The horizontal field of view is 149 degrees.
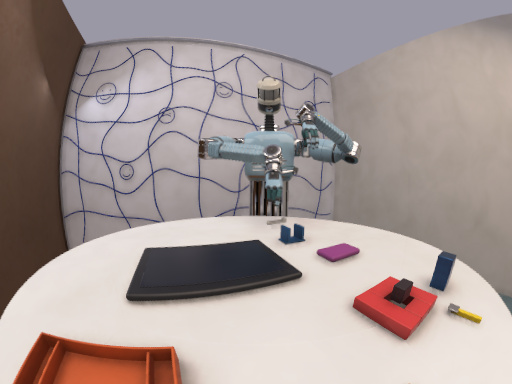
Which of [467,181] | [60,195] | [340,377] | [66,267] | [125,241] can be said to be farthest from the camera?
[60,195]

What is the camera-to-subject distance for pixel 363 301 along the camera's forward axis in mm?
185

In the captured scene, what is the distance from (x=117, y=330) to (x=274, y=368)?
17.0 cm

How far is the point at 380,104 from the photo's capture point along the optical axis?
6.036 ft

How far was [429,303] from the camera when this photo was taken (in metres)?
0.14

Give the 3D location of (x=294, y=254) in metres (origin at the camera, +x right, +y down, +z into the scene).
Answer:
(0.082, 0.133, 0.392)

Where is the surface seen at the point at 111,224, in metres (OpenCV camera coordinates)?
(-1.565, 0.352, 1.676)

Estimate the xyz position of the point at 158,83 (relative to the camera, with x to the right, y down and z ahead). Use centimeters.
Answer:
(-108.2, -120.4, 173.1)

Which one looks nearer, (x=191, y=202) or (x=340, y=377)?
(x=340, y=377)

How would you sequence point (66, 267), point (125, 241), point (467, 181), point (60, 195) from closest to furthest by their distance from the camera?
point (66, 267)
point (125, 241)
point (467, 181)
point (60, 195)

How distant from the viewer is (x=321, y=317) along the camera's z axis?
7.46 inches

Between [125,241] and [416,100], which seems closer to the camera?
[125,241]

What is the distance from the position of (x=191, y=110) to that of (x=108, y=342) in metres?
2.15

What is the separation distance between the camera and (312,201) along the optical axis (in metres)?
2.59

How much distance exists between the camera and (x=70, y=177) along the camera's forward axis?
143.9 centimetres

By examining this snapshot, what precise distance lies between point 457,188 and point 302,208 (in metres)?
1.91

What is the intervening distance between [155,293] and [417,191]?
87.42 inches

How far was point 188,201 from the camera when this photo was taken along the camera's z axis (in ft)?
6.53

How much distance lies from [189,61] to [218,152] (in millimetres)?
1841

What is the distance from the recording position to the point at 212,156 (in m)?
0.80

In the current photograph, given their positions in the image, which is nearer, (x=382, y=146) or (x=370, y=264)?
(x=370, y=264)

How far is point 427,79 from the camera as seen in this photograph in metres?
1.19

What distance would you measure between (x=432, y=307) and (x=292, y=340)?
0.637ft
